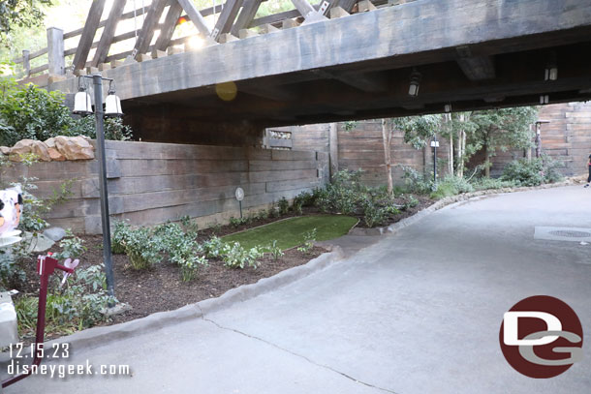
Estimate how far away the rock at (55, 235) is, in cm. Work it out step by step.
Opposite edges: (42, 233), (66, 233)
Actual size ≈ 34.5 cm
Size in pixels = 66 - 42 = 24 px
Focal length ≈ 390 px
Distance = focal length × actual size / size in pixels = 390 × 34.5 / 24 = 560.6 cm
